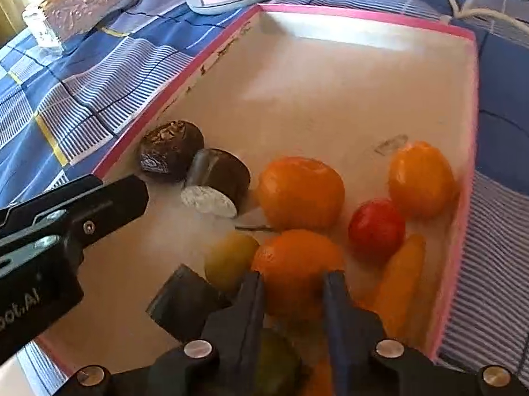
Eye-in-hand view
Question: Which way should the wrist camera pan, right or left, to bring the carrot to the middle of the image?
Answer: right

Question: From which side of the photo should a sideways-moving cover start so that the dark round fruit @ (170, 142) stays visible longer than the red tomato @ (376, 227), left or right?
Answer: right

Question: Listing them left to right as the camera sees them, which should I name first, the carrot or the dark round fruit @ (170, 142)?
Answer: the dark round fruit

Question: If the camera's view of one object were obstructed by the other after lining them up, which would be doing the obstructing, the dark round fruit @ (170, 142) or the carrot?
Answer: the carrot

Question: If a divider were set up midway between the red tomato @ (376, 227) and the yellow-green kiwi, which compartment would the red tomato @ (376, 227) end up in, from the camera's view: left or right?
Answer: right

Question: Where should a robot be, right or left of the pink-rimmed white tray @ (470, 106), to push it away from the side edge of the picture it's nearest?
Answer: right

